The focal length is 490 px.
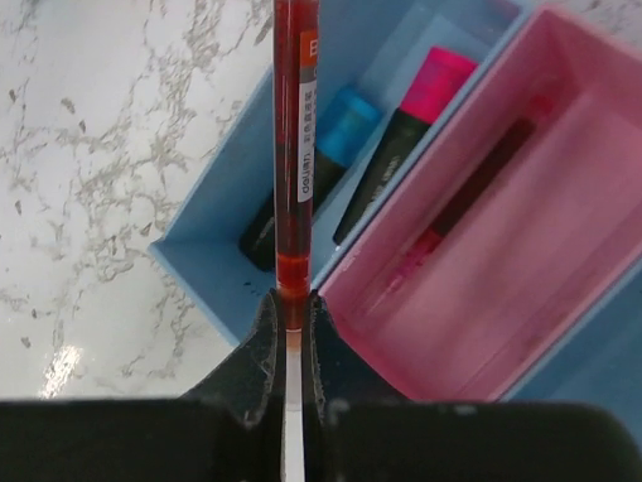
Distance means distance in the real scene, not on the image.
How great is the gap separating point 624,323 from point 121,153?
30.3cm

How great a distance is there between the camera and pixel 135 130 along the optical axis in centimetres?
32.1

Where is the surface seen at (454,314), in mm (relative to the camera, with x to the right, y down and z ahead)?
(65, 36, 244)

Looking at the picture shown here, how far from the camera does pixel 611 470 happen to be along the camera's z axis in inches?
1.24

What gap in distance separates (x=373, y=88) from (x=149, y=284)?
18.9cm

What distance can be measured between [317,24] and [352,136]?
14.1cm

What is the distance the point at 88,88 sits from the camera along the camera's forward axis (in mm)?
336

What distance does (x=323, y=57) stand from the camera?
228 mm

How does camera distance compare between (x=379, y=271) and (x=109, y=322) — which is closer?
(x=379, y=271)

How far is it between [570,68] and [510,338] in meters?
0.121

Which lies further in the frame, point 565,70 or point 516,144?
point 516,144

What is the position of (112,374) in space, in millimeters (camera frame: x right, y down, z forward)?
(-146, 93, 339)

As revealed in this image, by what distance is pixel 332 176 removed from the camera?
0.827ft

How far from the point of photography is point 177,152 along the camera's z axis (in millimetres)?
309

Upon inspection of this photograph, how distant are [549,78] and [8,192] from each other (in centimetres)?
37.8

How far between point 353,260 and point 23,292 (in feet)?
0.988

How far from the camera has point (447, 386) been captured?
0.247 metres

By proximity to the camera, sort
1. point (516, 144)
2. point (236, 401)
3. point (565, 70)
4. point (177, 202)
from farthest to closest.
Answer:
point (177, 202), point (516, 144), point (565, 70), point (236, 401)

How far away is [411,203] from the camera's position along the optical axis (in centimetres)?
20.7

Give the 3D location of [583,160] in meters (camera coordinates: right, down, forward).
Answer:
(0.116, -0.035, 0.221)

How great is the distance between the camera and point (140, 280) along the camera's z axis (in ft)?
1.066

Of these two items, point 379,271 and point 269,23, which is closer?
point 379,271

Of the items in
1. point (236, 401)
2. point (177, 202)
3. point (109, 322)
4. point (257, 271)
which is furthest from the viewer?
point (109, 322)
